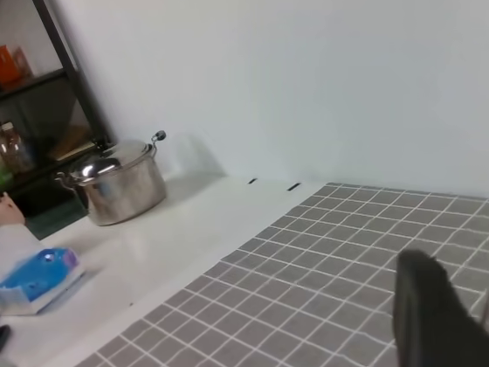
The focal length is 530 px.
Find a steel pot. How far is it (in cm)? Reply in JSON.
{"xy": [120, 181], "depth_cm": 122.2}
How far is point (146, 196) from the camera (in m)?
1.26
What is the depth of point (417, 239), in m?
0.74
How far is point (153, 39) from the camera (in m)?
1.28
